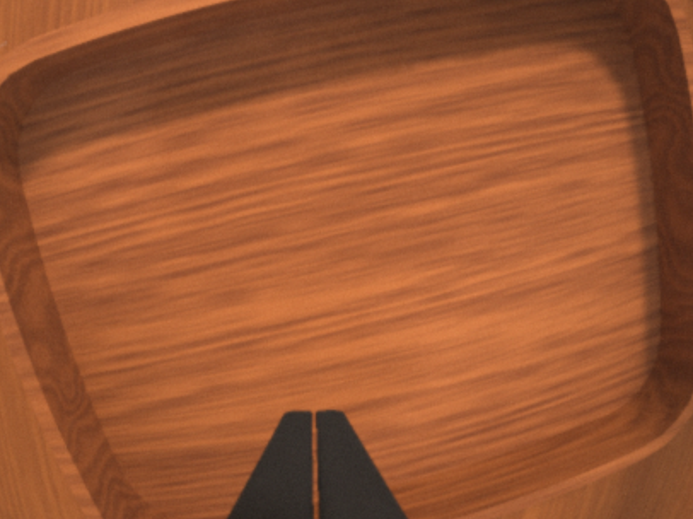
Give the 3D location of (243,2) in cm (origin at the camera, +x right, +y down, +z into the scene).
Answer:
(-2.7, -6.9, 12.4)

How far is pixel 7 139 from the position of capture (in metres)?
0.14

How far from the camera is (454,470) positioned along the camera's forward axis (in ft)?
0.62

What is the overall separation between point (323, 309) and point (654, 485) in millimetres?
196

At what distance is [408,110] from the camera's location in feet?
0.52

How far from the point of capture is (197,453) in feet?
0.58

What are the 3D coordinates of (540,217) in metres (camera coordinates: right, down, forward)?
(0.067, -0.014, 0.170)

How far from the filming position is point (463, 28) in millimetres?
153

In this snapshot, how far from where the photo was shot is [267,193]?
0.16 m

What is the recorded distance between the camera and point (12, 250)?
0.14 metres

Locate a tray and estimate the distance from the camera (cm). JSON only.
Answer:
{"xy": [354, 231], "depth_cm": 16.4}

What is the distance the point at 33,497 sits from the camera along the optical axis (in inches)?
7.03
